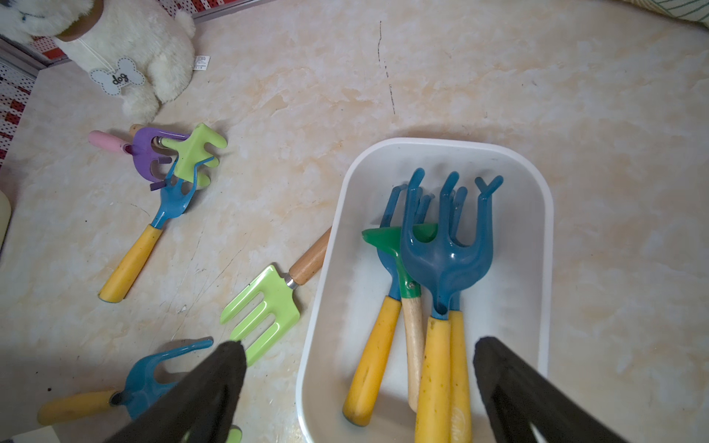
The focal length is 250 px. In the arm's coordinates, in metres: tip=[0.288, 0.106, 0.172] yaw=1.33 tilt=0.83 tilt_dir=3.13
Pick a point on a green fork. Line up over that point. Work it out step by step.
Green fork: pixel (269, 306)
Spot straight below the gripper: (395, 332)
Gap right in the picture: about -0.141 m
Gap up in the picture: about 0.020 m
Picture right, in the arm's axes = (cos(yaw), sin(yaw)) = (cos(1.33), sin(1.33)) = (0.238, 0.971)
Picture up, in the arm's axes = (-sin(yaw), cos(yaw)) = (-0.971, 0.238)
Move = gap right * picture right + gap up * picture up = -0.141 * (0.238, 0.971) + 0.020 * (-0.971, 0.238) = (-0.053, -0.132) m
New position = tip + move = (0.288, 0.106) + (-0.053, -0.132) = (0.235, -0.026) m
Length of the move = sqrt((-0.053)^2 + (-0.132)^2) = 0.142 m
Lined up already (within 0.02 m)? 0.142 >= 0.02, so no
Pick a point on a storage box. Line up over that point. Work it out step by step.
Storage box: pixel (441, 144)
Spot straight below the gripper: (395, 332)
Gap right in the picture: about 0.050 m
Gap up in the picture: about 0.145 m
Picture right, in the arm's axes = (cos(yaw), sin(yaw)) = (cos(1.33), sin(1.33)) = (0.238, 0.971)
Picture up, in the arm's axes = (-sin(yaw), cos(yaw)) = (-0.971, 0.238)
Move = gap right * picture right + gap up * picture up = 0.050 * (0.238, 0.971) + 0.145 * (-0.971, 0.238) = (-0.129, 0.083) m
New position = tip + move = (0.288, 0.106) + (-0.129, 0.083) = (0.159, 0.189) m
Length of the move = sqrt((-0.129)^2 + 0.083^2) = 0.153 m
Lined up already (within 0.02 m)? 0.153 >= 0.02, so no
